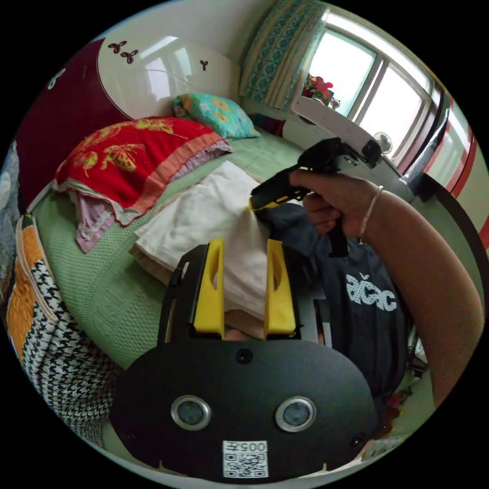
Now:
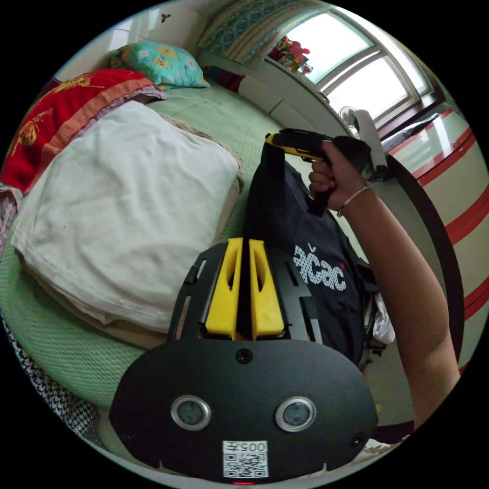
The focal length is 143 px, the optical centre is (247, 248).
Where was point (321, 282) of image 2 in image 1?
[373, 303]
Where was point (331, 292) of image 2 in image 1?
[381, 312]
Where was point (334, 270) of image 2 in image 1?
[384, 293]
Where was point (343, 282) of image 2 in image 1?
[393, 303]
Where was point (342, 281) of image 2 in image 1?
[391, 303]
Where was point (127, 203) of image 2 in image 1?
[250, 238]
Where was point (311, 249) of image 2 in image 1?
[364, 277]
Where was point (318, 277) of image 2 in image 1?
[371, 299]
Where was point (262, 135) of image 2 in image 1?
hidden
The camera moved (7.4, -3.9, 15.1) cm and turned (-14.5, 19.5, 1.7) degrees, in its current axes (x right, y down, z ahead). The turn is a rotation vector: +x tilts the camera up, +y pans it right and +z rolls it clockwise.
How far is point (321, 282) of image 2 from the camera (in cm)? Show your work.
In image 1: (373, 303)
Lens distortion: too large to triangulate
Depth ≈ 45.5 cm
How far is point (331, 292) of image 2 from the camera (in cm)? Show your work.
In image 1: (381, 312)
Lens distortion: too large to triangulate
Depth ≈ 47.6 cm
